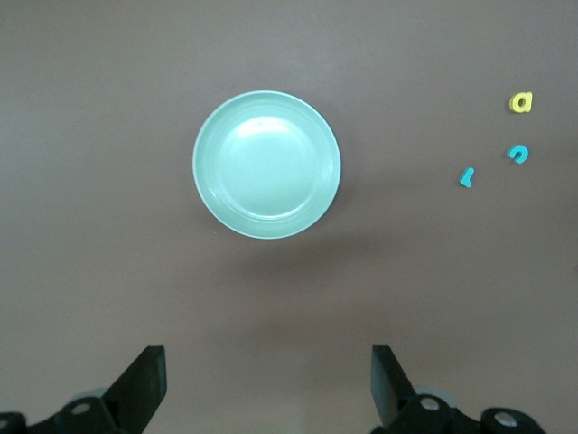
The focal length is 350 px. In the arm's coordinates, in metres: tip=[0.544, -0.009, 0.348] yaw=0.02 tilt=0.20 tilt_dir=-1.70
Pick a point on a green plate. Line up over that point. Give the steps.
Green plate: pixel (266, 165)
Going straight down, the gripper lands at: (291, 196)
Error right in the picture ≈ -0.032 m
Error up in the picture ≈ 0.045 m
Picture right, in the arm's axes = (cos(yaw), sin(yaw)) = (cos(0.02), sin(0.02)) = (1.000, 0.020)
Picture up, in the arm's axes = (-sin(yaw), cos(yaw)) = (-0.020, 1.000)
Move = error right · picture right + error up · picture up = -0.032 · (1.000, 0.020) + 0.045 · (-0.020, 1.000) = (-0.033, 0.044) m
Target = tip + move = (0.544, -0.009) + (-0.033, 0.044) = (0.511, 0.035) m
Distance to move = √((-0.033)² + 0.044²) = 0.055 m
Lined up already (within 0.02 m)? 0.055 ≥ 0.02, so no
